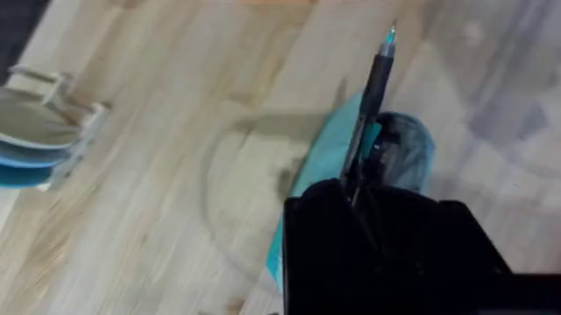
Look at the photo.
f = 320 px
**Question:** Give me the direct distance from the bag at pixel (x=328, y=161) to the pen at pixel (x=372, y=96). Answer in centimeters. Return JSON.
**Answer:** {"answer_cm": 13.4}

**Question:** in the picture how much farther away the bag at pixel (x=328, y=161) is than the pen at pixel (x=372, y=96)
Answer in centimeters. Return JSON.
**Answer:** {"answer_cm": 12.9}

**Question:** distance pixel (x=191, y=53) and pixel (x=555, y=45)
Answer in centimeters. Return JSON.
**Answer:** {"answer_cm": 43.0}

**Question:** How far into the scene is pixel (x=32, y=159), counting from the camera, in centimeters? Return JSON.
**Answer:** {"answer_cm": 32.4}

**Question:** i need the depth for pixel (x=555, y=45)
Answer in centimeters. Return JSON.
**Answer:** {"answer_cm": 36.9}

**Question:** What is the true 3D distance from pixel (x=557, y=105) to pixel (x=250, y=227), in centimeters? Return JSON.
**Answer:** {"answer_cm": 38.4}

